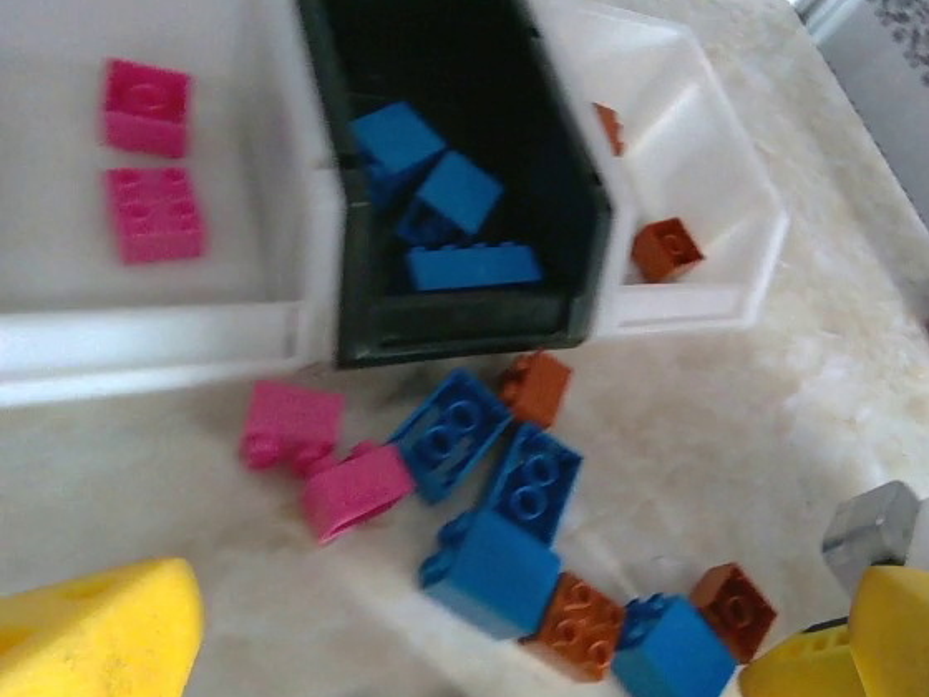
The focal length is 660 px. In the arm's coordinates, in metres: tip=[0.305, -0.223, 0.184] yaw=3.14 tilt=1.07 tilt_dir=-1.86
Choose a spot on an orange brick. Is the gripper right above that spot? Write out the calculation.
Orange brick: at (666, 253)
Spot straight below the gripper: (291, 684)
Error right in the image ≈ 0.164 m
Error up in the image ≈ 0.230 m
Image right, in the arm's axes = (cos(yaw), sin(yaw)) = (cos(3.14), sin(3.14)) = (-1.000, 0.002)
Image up, in the arm's axes = (-sin(yaw), cos(yaw)) = (-0.002, -1.000)
Move = error right × image right + error up × image up = 0.164 × (-1.000, 0.002) + 0.230 × (-0.002, -1.000) = (-0.164, -0.230) m
Target = tip + move = (0.305, -0.223) + (-0.164, -0.230) = (0.141, -0.453) m
Distance to move = √((-0.164)² + (-0.230)²) = 0.282 m
Lined up (within 0.02 m)? 0.282 ≥ 0.02, so no
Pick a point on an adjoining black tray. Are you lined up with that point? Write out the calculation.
Adjoining black tray: at (428, 37)
Spot straight below the gripper: (291, 684)
Error right in the image ≈ 0.003 m
Error up in the image ≈ 0.290 m
Image right, in the arm's axes = (cos(yaw), sin(yaw)) = (cos(3.14), sin(3.14)) = (-1.000, 0.002)
Image up, in the arm's axes = (-sin(yaw), cos(yaw)) = (-0.002, -1.000)
Move = error right × image right + error up × image up = 0.003 × (-1.000, 0.002) + 0.290 × (-0.002, -1.000) = (-0.004, -0.290) m
Target = tip + move = (0.305, -0.223) + (-0.004, -0.290) = (0.301, -0.513) m
Distance to move = √((-0.004)² + (-0.290)²) = 0.290 m
Lined up (within 0.02 m)? 0.290 ≥ 0.02, so no
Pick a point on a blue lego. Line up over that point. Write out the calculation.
Blue lego: at (491, 573)
Spot straight below the gripper: (291, 684)
Error right in the image ≈ 0.059 m
Error up in the image ≈ 0.037 m
Image right, in the arm's axes = (cos(yaw), sin(yaw)) = (cos(3.14), sin(3.14)) = (-1.000, 0.002)
Image up, in the arm's axes = (-sin(yaw), cos(yaw)) = (-0.002, -1.000)
Move = error right × image right + error up × image up = 0.059 × (-1.000, 0.002) + 0.037 × (-0.002, -1.000) = (-0.059, -0.037) m
Target = tip + move = (0.305, -0.223) + (-0.059, -0.037) = (0.246, -0.260) m
Distance to move = √((-0.059)² + (-0.037)²) = 0.070 m
Lined up before the move (within 0.02 m)? 0.070 ≥ 0.02, so no
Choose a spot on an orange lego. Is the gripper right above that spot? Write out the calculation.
Orange lego: at (727, 598)
Spot straight below the gripper: (291, 684)
Error right in the image ≈ 0.179 m
Error up in the image ≈ 0.041 m
Image right, in the arm's axes = (cos(yaw), sin(yaw)) = (cos(3.14), sin(3.14)) = (-1.000, 0.002)
Image up, in the arm's axes = (-sin(yaw), cos(yaw)) = (-0.002, -1.000)
Move = error right × image right + error up × image up = 0.179 × (-1.000, 0.002) + 0.041 × (-0.002, -1.000) = (-0.179, -0.041) m
Target = tip + move = (0.305, -0.223) + (-0.179, -0.041) = (0.126, -0.264) m
Distance to move = √((-0.179)² + (-0.041)²) = 0.184 m
Lined up (within 0.02 m)? 0.184 ≥ 0.02, so no
